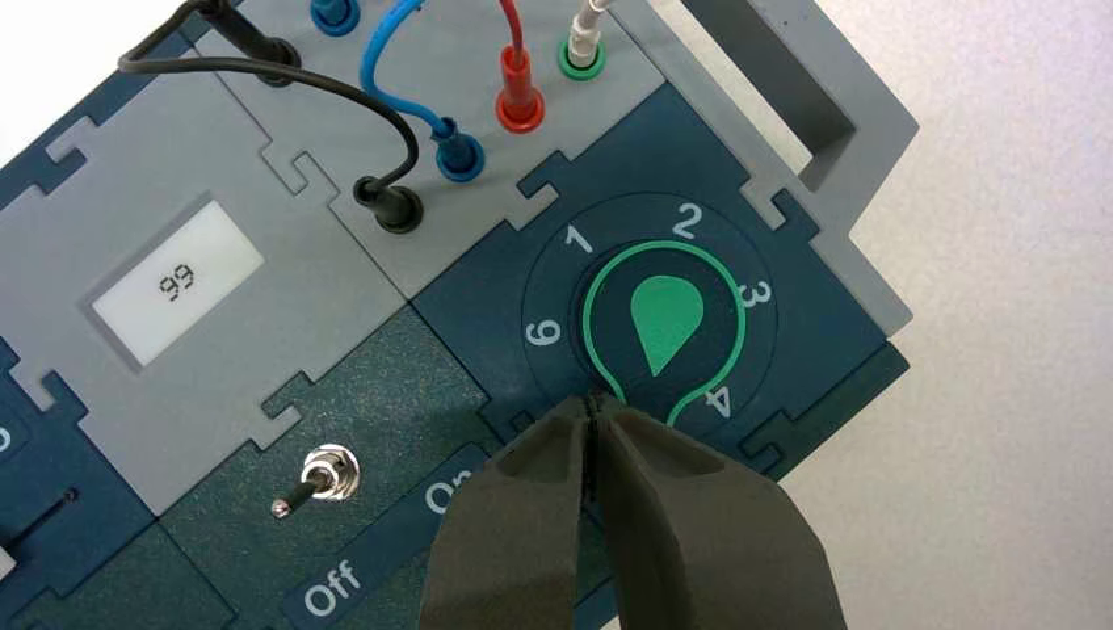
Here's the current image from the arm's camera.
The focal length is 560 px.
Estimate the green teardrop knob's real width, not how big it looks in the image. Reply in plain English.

For the green teardrop knob, the width is 4.0 centimetres.

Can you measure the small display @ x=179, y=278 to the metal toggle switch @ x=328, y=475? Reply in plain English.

The estimated distance from the metal toggle switch to the small display is 6.9 centimetres.

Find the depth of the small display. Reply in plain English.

The camera sees the small display at a depth of 15.3 centimetres.

